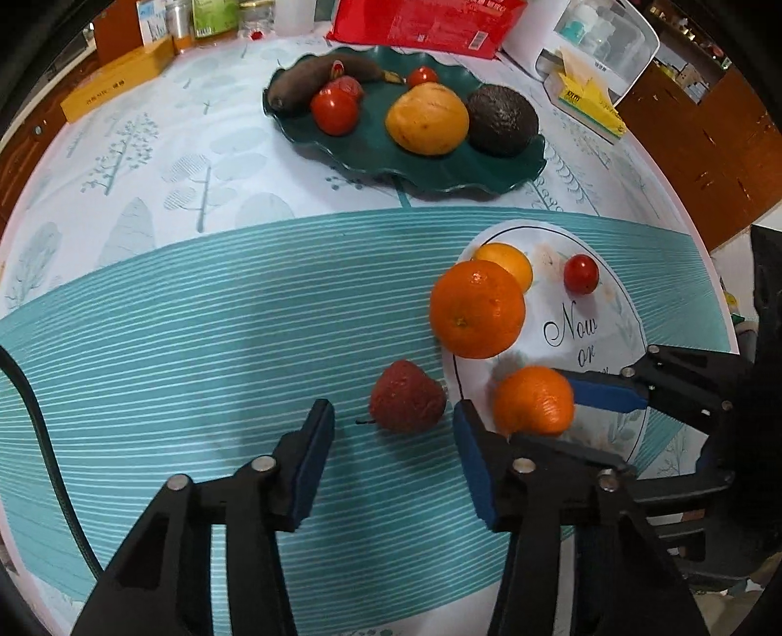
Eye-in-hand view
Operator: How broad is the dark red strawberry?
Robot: 3.1 centimeters
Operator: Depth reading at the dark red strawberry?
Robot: 11.7 centimeters
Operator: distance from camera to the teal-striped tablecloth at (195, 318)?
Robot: 13.1 centimeters
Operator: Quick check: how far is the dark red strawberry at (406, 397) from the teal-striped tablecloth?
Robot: 11.2 centimeters
